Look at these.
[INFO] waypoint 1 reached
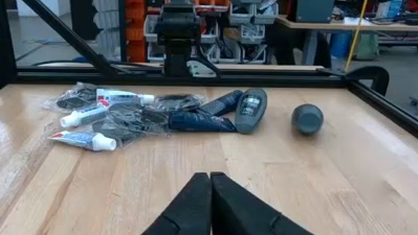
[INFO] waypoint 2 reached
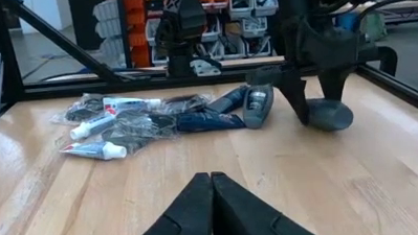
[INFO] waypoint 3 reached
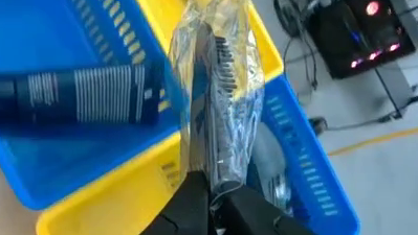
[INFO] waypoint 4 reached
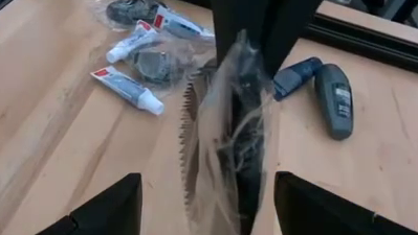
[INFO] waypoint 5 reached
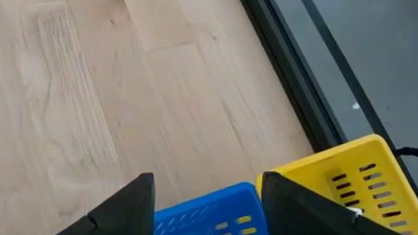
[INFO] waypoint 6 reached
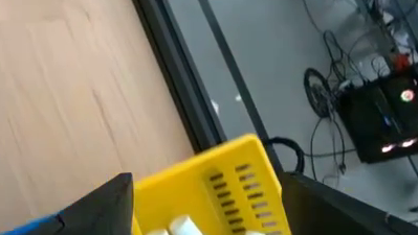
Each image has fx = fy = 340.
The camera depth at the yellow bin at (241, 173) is 9.4 in.
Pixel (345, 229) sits 3.0 in from the camera.
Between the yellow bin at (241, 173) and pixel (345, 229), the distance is 6.5 in.
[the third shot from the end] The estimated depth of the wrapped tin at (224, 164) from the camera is 3.8 in.
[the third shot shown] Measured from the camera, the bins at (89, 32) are 9.3 in away.
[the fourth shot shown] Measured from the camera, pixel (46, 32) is 17.8 in away.
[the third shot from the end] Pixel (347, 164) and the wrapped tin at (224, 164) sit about 14.6 in from each other.
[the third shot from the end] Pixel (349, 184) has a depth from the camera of 15.9 in.
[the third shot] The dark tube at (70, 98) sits 7.1 in from the camera.
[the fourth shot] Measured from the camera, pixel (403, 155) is 18.3 in away.
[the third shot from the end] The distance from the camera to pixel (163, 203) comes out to 12.7 in.
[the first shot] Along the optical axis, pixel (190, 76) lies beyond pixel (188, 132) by 8.1 in.
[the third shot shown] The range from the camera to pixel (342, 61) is 86.8 in.
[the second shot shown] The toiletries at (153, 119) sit 21.3 in from the camera.
